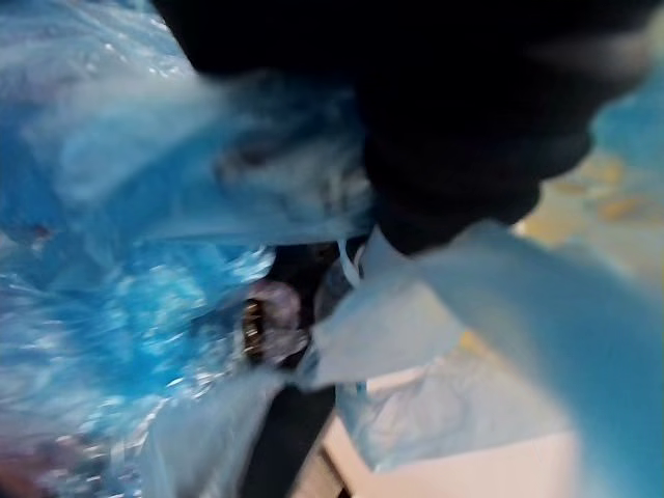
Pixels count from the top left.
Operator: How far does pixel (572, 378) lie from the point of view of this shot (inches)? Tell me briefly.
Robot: Pixel (572, 378) is at a depth of 4.4 inches.
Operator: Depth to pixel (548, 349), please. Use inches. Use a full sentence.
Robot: By my estimate, pixel (548, 349) is 4.5 inches from the camera.
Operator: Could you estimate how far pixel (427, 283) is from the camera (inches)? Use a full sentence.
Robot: Relative to the camera, pixel (427, 283) sits at a depth of 3.9 inches.
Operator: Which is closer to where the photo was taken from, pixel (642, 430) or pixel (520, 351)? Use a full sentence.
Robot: In this photo, of pixel (642, 430) and pixel (520, 351), the one closer to the camera is pixel (520, 351).
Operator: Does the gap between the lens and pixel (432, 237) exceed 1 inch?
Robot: Yes.
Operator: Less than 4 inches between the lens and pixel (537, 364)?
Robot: Yes.
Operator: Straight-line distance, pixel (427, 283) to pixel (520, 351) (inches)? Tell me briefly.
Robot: The Euclidean distance from pixel (427, 283) to pixel (520, 351) measures 1.3 inches.
